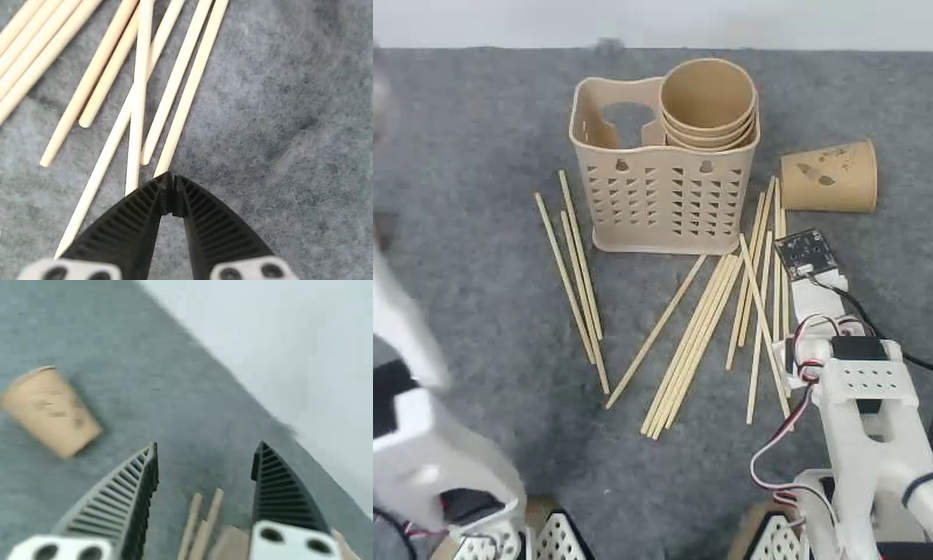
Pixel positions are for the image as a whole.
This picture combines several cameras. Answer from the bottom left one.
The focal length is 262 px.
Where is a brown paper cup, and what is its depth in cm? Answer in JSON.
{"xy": [53, 419], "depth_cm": 27.9}
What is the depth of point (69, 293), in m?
0.406
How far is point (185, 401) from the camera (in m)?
0.421
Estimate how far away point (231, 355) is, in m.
0.435
